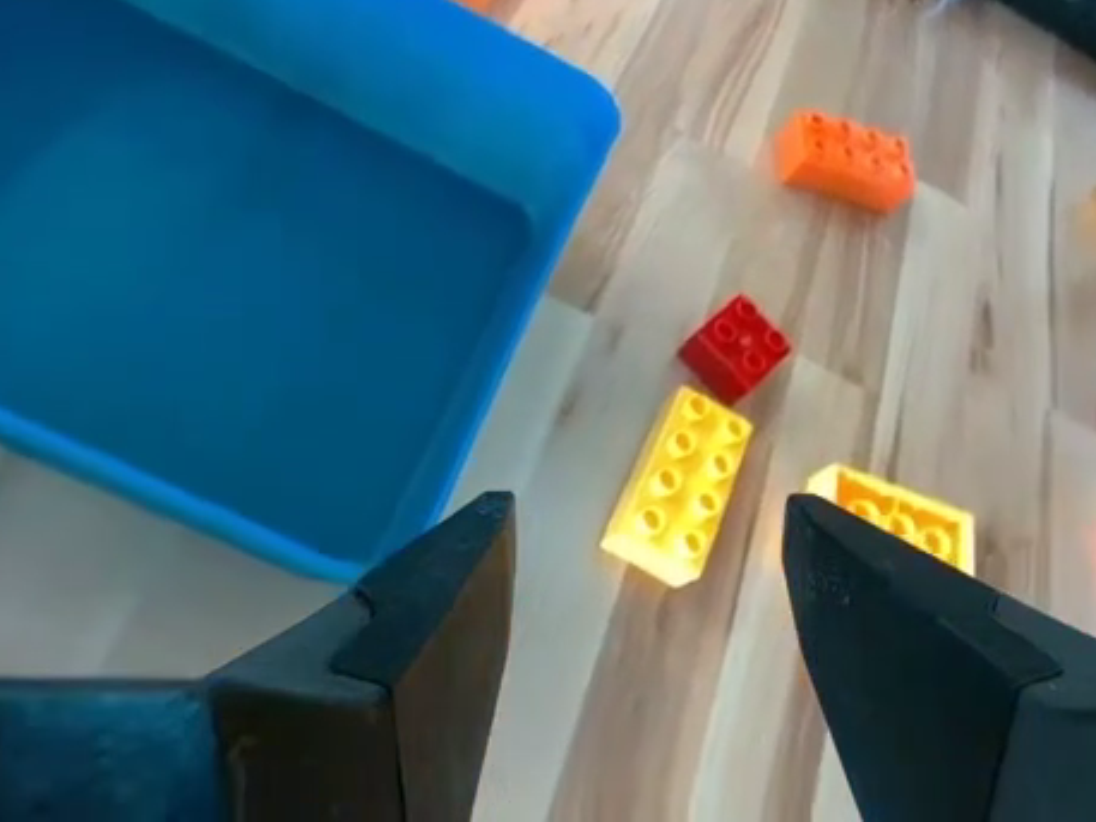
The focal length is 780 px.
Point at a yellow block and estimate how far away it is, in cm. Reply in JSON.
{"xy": [682, 485], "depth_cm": 26.8}
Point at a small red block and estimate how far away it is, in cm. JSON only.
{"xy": [732, 346], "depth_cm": 30.2}
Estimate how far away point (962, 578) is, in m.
0.079
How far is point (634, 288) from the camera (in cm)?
32.1
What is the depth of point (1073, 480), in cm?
36.1
